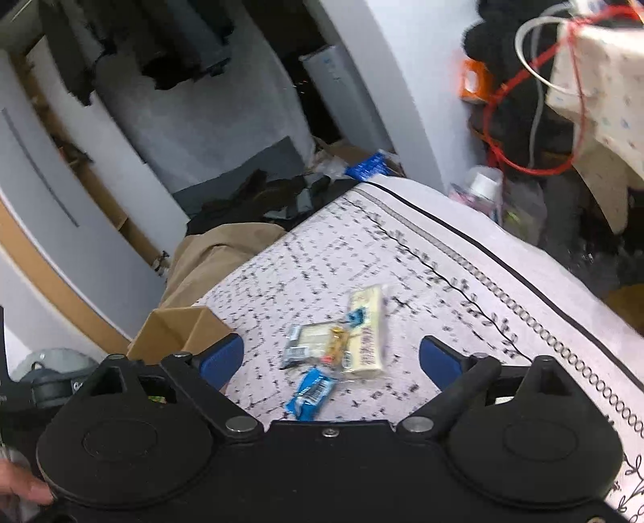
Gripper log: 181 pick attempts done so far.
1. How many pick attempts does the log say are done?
181 pick attempts
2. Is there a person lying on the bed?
No, nobody is lying on the bed.
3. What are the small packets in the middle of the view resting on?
They're resting on the white patterned cover of the bed.
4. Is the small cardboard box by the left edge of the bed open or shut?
The small cardboard box is open.
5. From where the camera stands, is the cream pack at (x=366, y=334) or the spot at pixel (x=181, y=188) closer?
The cream pack at (x=366, y=334)
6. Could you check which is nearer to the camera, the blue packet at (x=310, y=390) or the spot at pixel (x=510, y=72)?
The blue packet at (x=310, y=390)
